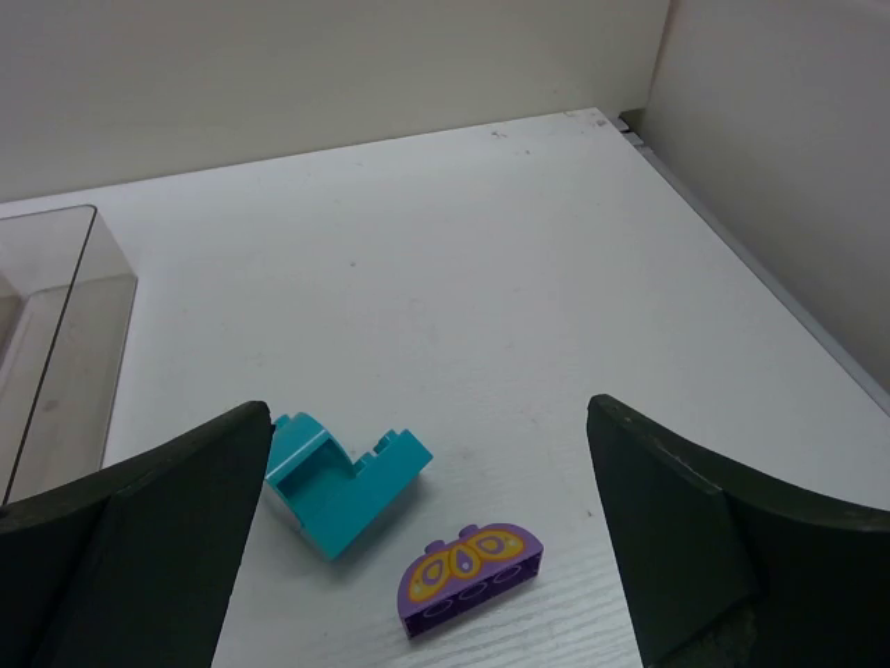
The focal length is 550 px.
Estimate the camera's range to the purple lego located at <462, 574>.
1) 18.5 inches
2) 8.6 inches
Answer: 2
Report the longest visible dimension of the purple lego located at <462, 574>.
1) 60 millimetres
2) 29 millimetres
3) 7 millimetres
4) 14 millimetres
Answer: 1
